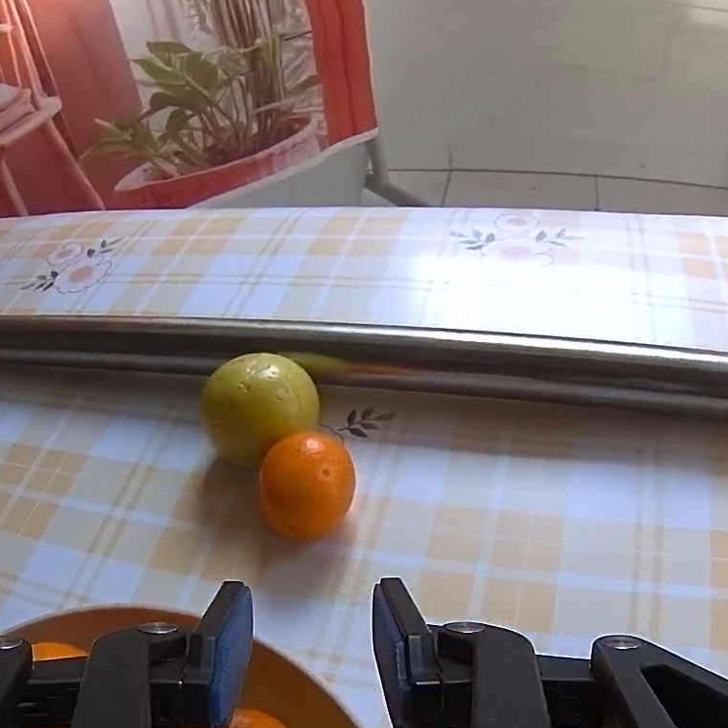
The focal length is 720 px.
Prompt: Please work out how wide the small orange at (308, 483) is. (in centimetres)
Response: roughly 3.5 cm

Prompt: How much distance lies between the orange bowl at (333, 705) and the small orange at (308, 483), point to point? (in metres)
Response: roughly 0.081 m

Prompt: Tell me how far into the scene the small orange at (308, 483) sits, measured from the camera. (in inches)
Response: roughly 9.6 in

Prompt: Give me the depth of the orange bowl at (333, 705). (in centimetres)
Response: roughly 18.9 cm

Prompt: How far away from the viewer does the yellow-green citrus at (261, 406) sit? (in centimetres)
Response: roughly 26.7 cm

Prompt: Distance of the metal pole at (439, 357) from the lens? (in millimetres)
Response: roughly 282 mm

